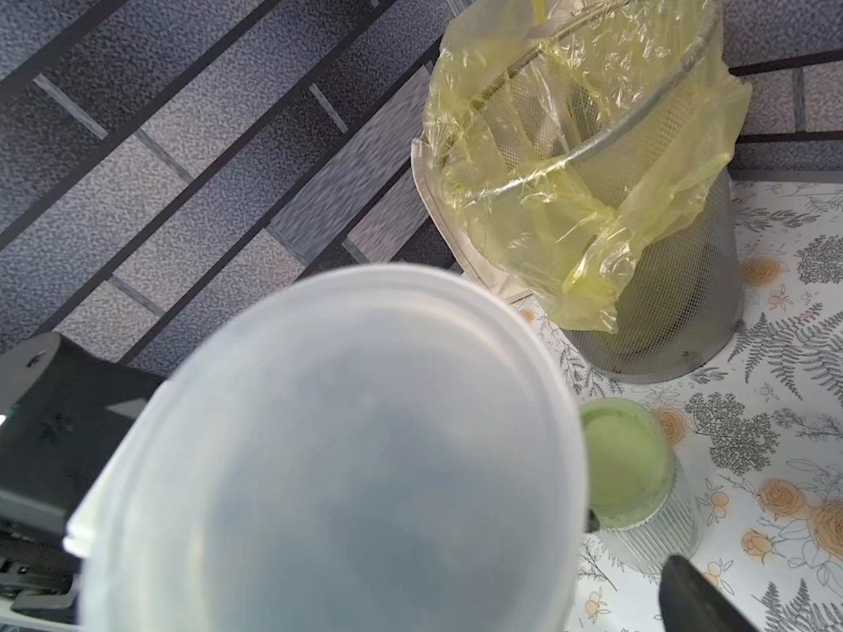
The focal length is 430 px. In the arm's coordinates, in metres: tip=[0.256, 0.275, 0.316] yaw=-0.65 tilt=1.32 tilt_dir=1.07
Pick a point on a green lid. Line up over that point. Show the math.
Green lid: pixel (629, 446)
Where the gripper would land: below the picture
Error right in the picture ≈ 0.012 m
Error up in the picture ≈ 0.127 m
Picture right, in the arm's axes = (cos(yaw), sin(yaw)) = (cos(-0.65), sin(-0.65)) = (0.796, -0.605)
Picture up, in the arm's axes = (-sin(yaw), cos(yaw)) = (0.605, 0.796)
Move = error right × picture right + error up × picture up = 0.012 × (0.796, -0.605) + 0.127 × (0.605, 0.796) = (0.086, 0.094) m
Goal = tip + move = (0.256, 0.275) + (0.086, 0.094) = (0.342, 0.369) m
Length of the move = √(0.086² + 0.094²) = 0.127 m
Lined up before the move (within 0.02 m)? 0.127 ≥ 0.02, so no
